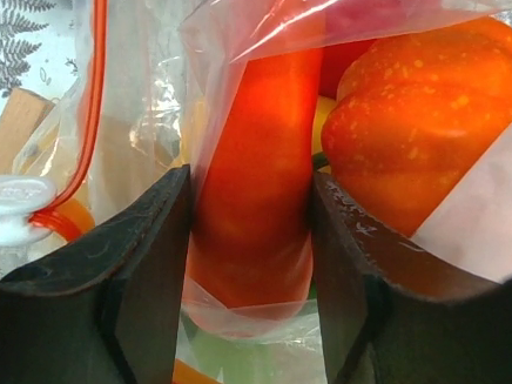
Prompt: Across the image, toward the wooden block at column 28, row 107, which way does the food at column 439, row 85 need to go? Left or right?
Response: left

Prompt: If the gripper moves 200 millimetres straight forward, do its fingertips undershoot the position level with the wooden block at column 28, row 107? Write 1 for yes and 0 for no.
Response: 0

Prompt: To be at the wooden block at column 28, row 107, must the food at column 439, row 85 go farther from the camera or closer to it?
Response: farther

